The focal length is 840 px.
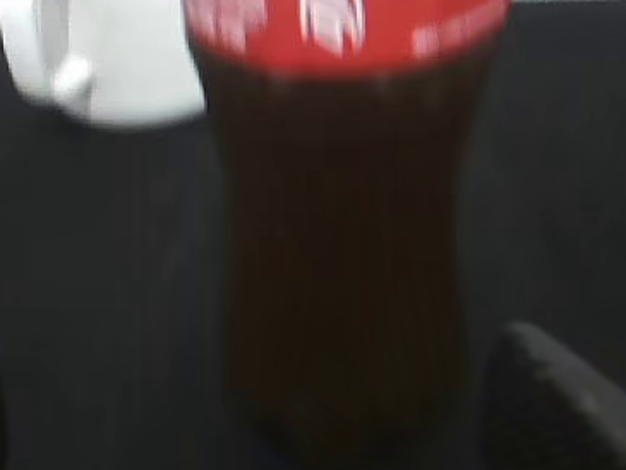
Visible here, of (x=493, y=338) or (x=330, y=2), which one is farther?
(x=493, y=338)

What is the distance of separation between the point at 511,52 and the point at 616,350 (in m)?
0.168

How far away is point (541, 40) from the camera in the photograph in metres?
0.369

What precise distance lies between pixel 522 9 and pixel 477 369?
0.223m

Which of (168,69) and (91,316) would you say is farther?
(168,69)

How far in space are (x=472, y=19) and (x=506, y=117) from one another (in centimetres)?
18.2

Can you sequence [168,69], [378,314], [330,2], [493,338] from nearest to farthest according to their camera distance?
[330,2], [378,314], [493,338], [168,69]

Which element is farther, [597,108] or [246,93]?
[597,108]

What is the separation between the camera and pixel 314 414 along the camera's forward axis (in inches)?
7.63

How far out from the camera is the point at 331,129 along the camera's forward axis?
14.8cm

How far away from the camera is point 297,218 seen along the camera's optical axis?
0.163 metres

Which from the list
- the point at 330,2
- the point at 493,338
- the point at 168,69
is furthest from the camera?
the point at 168,69

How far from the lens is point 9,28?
287mm

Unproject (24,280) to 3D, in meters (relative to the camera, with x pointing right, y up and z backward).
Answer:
(-0.089, -0.014, -0.255)

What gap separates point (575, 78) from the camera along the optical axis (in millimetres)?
342

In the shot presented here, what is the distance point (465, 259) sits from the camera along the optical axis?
0.259 metres

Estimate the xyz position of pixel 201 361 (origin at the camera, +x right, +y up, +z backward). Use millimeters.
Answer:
(-31, -34, -229)

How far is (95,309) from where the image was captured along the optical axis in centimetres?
24.5

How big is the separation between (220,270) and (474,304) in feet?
0.250

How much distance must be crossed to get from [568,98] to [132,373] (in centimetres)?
20.1

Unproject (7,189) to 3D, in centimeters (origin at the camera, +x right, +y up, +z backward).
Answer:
(-10.9, 1.6, -29.3)

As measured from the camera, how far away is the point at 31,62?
0.294 meters

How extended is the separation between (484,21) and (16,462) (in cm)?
14.9
